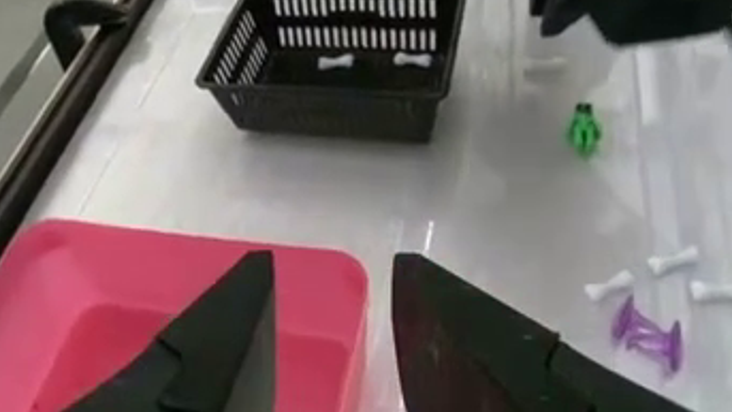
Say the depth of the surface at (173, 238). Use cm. 33
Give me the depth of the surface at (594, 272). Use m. 0.37
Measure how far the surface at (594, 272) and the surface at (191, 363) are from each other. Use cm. 33
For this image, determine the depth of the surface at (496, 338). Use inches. 3
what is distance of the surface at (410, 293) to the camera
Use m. 0.10
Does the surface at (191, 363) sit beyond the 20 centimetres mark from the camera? No.
